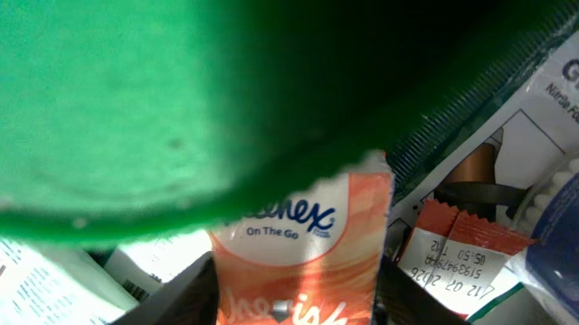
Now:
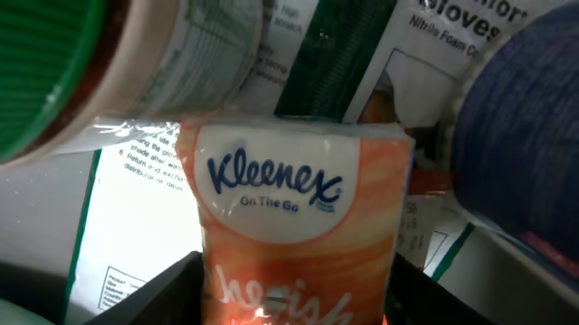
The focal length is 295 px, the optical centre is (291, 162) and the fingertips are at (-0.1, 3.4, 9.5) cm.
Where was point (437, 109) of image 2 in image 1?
[535, 175]
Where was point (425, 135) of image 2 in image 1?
[515, 195]
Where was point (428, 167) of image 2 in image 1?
[505, 223]
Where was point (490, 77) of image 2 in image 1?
out of view
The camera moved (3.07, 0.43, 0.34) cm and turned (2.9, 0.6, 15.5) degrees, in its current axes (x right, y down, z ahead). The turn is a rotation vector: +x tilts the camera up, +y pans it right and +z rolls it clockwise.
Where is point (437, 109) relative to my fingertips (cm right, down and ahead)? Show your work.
In image 1: (535, 175)
Lens distortion: small
Without the rotation = (535, 175) rotated by (-2.9, -0.6, -15.5) degrees = (526, 125)
Disparity in x = 526 - 437 = 89 px
Pixels from centre = 526 - 291 = 235 px
Depth = (focal length * move right - pixels from centre * move ahead) / disparity = (295 * 3.07 - 235 * 0.34) / 89 = (905.65 - 79.9) / 89 = 825.75 / 89 = 9.3 cm
Right of the camera = (x - centre x) * depth / focal length = (437 - 291) * 9.3 / 295 = 4.6 cm
Down from the camera = (y - centre y) * depth / focal length = (109 - 162) * 9.3 / 295 = -1.7 cm
From the fingertips = (right, down, depth) - fingertips = (4.6, -1.7, 9.3) - (-0.1, 3.4, 9.5) = (4.7, -5.1, -0.2) cm
Between the fingers? no
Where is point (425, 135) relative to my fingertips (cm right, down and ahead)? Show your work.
In image 1: (515, 195)
Lens distortion: small
Without the rotation = (515, 195) rotated by (-2.9, -0.6, -15.5) degrees = (513, 149)
Disparity in x = 513 - 425 = 88 px
Pixels from centre = 513 - 291 = 222 px
Depth = (focal length * move right - pixels from centre * move ahead) / disparity = (295 * 3.07 - 222 * 0.34) / 88 = (905.65 - 75.48) / 88 = 830.17 / 88 = 9.4 cm
Right of the camera = (x - centre x) * depth / focal length = (425 - 291) * 9.4 / 295 = 4.3 cm
Down from the camera = (y - centre y) * depth / focal length = (135 - 162) * 9.4 / 295 = -0.9 cm
From the fingertips = (right, down, depth) - fingertips = (4.3, -0.9, 9.4) - (-0.1, 3.4, 9.5) = (4.4, -4.3, -0.1) cm
Between the fingers? no
